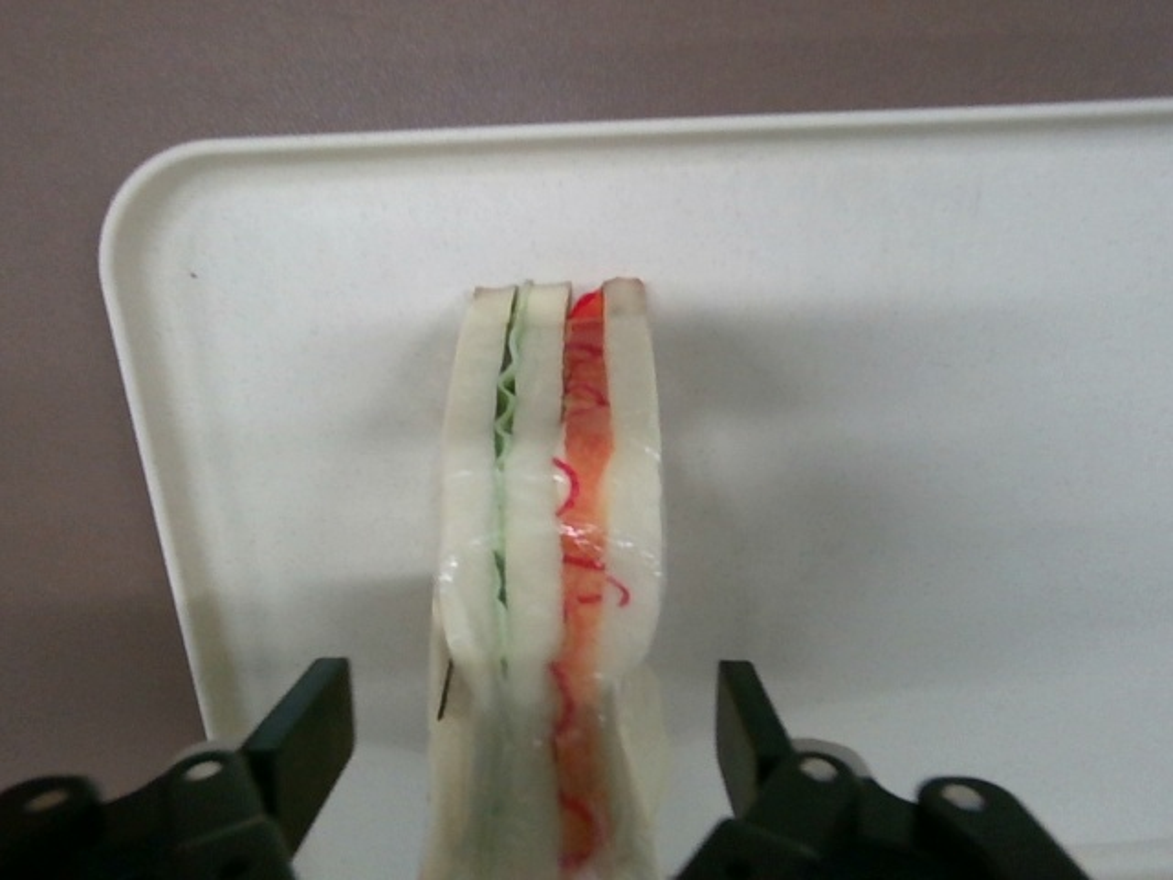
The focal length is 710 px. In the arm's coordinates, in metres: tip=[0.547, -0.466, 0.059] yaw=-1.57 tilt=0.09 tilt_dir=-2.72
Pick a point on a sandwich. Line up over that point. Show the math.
Sandwich: at (548, 569)
Spot straight below the gripper: (538, 677)
Gap right in the image ≈ 0.004 m
Gap up in the image ≈ 0.033 m
Image right, in the arm's axes = (cos(yaw), sin(yaw)) = (cos(-1.57), sin(-1.57)) = (0.001, -1.000)
Image up, in the arm's axes = (-sin(yaw), cos(yaw)) = (1.000, 0.001)
Move = gap right * image right + gap up * image up = 0.004 * (0.001, -1.000) + 0.033 * (1.000, 0.001) = (0.033, -0.004) m
Goal = tip + move = (0.547, -0.466) + (0.033, -0.004) = (0.580, -0.470) m
Distance to move = sqrt(0.033^2 + (-0.004)^2) = 0.033 m
Lined up before the move (within 0.02 m)? 0.033 >= 0.02, so no
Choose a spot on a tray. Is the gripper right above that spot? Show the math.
Tray: at (880, 330)
Spot straight below the gripper: (538, 677)
Gap right in the image ≈ 0.098 m
Gap up in the image ≈ 0.073 m
Image right, in the arm's axes = (cos(yaw), sin(yaw)) = (cos(-1.57), sin(-1.57)) = (0.001, -1.000)
Image up, in the arm's axes = (-sin(yaw), cos(yaw)) = (1.000, 0.001)
Move = gap right * image right + gap up * image up = 0.098 * (0.001, -1.000) + 0.073 * (1.000, 0.001) = (0.073, -0.098) m
Goal = tip + move = (0.547, -0.466) + (0.073, -0.098) = (0.620, -0.564) m
Distance to move = sqrt(0.073^2 + (-0.098)^2) = 0.122 m
Lined up (within 0.02 m)? 0.122 >= 0.02, so no
